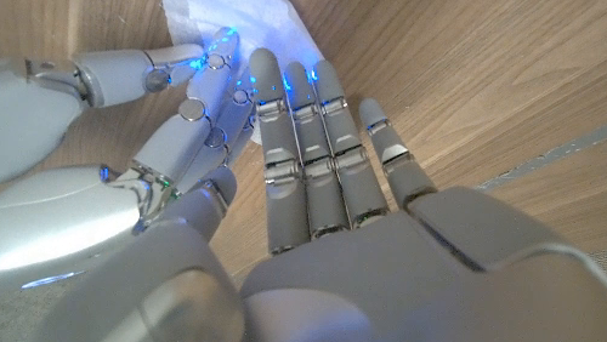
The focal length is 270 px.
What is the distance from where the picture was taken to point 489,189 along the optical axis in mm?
283

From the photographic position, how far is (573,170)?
25.1 centimetres

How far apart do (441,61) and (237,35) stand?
134 mm

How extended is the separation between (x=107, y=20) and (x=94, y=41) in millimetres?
22

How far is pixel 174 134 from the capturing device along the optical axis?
0.14m

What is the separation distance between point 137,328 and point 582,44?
25.0 centimetres

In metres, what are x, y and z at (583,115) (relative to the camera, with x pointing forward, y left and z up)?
(0.202, -0.217, 0.039)

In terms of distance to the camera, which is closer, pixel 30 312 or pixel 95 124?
pixel 95 124

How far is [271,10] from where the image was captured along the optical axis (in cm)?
15.9

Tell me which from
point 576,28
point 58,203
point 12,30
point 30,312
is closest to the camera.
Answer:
point 58,203

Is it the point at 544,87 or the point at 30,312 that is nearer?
the point at 544,87

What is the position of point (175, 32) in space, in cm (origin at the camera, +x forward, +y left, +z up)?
(17.5, 8.1, 8.1)

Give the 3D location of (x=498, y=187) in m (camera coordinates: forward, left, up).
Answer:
(0.279, -0.206, -0.016)

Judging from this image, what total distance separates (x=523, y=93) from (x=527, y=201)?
164mm

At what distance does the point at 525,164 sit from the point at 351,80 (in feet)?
0.63

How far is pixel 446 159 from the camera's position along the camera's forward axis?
9.89 inches

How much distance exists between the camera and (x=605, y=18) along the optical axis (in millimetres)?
149

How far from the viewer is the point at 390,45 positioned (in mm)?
171

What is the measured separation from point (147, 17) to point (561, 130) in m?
0.32

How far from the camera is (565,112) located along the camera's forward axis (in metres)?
0.20

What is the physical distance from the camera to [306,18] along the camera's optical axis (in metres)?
0.16

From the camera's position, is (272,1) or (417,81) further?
(417,81)

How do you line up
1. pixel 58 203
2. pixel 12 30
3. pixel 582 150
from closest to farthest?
1. pixel 58 203
2. pixel 12 30
3. pixel 582 150
